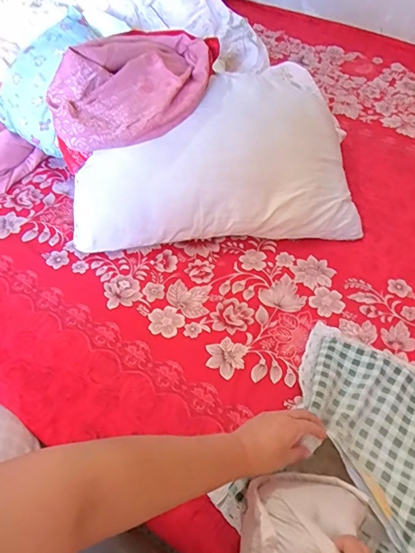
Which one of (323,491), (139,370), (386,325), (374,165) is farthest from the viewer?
(374,165)

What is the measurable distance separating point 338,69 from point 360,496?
1.378 m

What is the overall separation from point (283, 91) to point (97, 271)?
58.7cm

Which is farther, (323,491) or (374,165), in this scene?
(374,165)

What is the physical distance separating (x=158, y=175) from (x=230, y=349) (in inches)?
14.67

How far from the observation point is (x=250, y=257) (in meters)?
0.925

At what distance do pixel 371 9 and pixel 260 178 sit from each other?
1156 mm

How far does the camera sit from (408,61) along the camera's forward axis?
59.01 inches

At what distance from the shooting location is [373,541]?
1.883 feet

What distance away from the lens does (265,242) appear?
0.952 metres

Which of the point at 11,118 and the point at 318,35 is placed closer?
the point at 11,118

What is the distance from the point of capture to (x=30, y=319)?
786 millimetres

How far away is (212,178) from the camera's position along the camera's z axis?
2.824ft

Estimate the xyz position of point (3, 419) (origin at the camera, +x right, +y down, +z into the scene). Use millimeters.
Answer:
(-321, 224, 660)

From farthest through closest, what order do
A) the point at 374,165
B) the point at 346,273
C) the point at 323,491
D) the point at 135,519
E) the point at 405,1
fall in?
1. the point at 405,1
2. the point at 374,165
3. the point at 346,273
4. the point at 323,491
5. the point at 135,519

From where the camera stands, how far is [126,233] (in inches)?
34.37

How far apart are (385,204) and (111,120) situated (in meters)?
0.664

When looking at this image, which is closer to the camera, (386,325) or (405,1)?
(386,325)

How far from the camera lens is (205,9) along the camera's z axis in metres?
1.141

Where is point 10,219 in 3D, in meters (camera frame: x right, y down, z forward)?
(-0.442, -0.127, 0.945)

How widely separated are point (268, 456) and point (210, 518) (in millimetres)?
157

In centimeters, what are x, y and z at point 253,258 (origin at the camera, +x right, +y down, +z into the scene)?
(10.1, -4.0, 92.6)

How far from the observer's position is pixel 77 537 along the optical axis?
0.337 meters
